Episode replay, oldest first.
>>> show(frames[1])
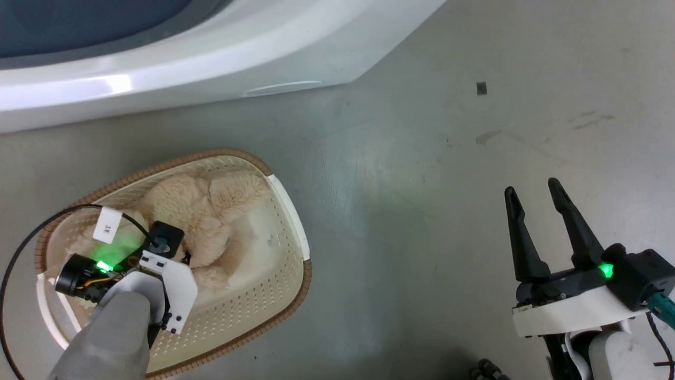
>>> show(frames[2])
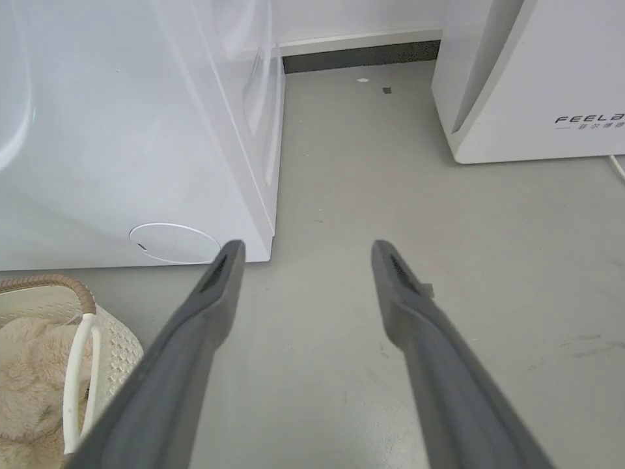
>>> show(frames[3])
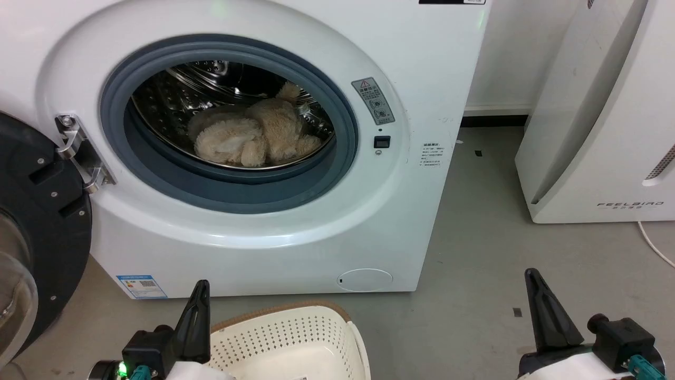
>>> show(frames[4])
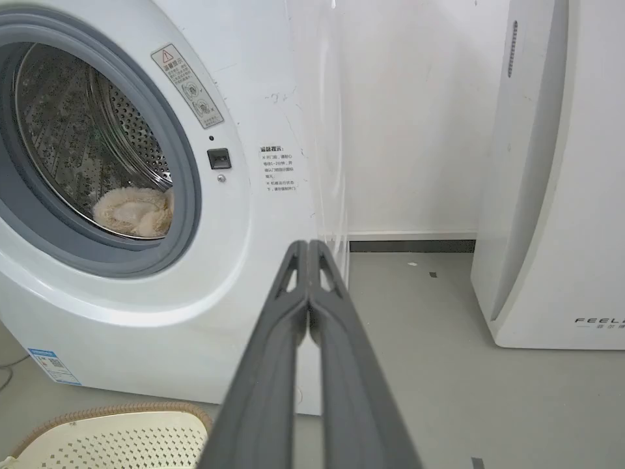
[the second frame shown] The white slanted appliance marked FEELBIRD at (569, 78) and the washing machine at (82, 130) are 53 centimetres apart.
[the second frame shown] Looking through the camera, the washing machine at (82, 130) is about 25 centimetres away.
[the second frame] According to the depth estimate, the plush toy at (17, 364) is 31 centimetres from the camera.
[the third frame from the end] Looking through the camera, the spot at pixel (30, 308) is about 35 centimetres away.
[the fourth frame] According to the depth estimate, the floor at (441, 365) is 64 centimetres from the camera.
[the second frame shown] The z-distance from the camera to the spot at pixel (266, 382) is 40 centimetres.
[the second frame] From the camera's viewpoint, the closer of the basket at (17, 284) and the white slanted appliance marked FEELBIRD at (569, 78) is the basket.
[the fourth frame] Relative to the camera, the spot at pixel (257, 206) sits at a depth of 34 centimetres.
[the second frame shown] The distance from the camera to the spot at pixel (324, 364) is 41 centimetres.
